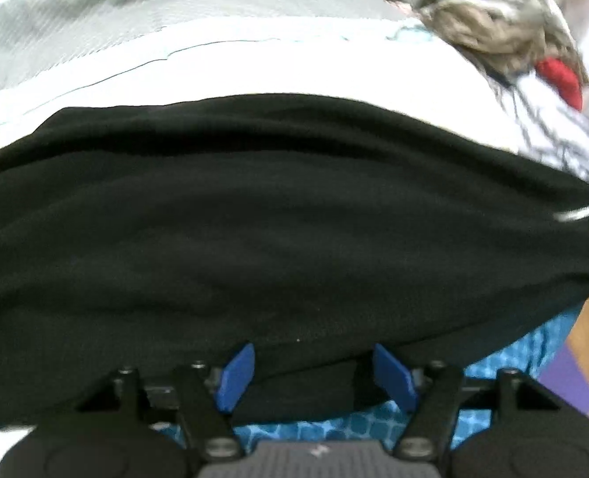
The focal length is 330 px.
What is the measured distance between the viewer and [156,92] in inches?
10.75

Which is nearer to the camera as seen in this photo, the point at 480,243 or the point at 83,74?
the point at 480,243

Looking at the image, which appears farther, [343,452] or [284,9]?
[284,9]

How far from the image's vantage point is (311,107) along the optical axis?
0.184m

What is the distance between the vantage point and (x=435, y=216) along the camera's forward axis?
0.567 feet

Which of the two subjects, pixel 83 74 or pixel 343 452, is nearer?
pixel 343 452

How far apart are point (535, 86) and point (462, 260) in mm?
346

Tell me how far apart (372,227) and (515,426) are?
0.126 metres

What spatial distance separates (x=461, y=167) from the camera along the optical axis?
18.6cm

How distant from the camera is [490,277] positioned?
159mm

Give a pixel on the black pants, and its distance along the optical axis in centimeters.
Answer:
[293,234], 16.4 centimeters

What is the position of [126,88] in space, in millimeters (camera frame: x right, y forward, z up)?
(-169, 274, 153)

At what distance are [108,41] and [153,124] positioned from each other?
28.5 centimetres

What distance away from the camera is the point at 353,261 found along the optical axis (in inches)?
6.24

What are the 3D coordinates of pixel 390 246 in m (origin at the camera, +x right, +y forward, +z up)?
(0.049, 0.165, -0.003)

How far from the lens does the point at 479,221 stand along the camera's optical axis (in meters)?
0.174

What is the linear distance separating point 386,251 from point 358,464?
0.125 metres

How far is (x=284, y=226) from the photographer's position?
0.544ft
